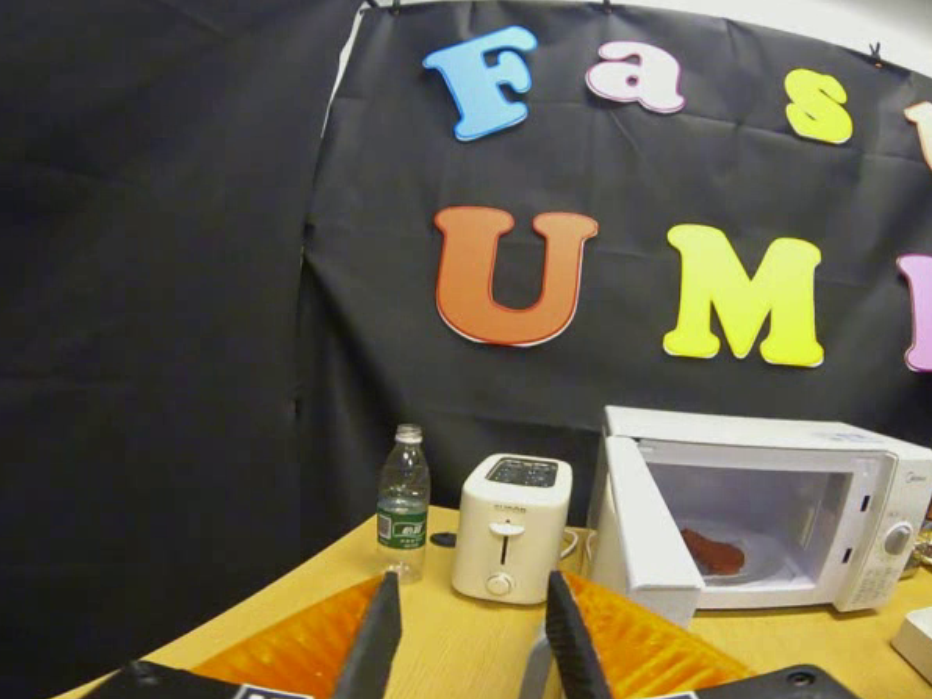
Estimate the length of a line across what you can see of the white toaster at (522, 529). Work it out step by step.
Real size ≈ 11.6 cm
Opposite edges: (459, 522), (565, 535)
Size in the image = √((565 − 459)² + (535 − 522)²) = 107 px
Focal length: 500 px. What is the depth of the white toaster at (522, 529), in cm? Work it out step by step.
Distance = focal length × real size ÷ size in the image = 500 × 11.6 ÷ 107 = 54.2 cm
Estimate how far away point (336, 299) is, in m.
0.901
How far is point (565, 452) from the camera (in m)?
0.883
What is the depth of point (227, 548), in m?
0.764
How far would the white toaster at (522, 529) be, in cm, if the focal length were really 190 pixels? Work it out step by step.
Distance = focal length × real size ÷ size in the image = 190 × 11.6 ÷ 107 = 20.6 cm
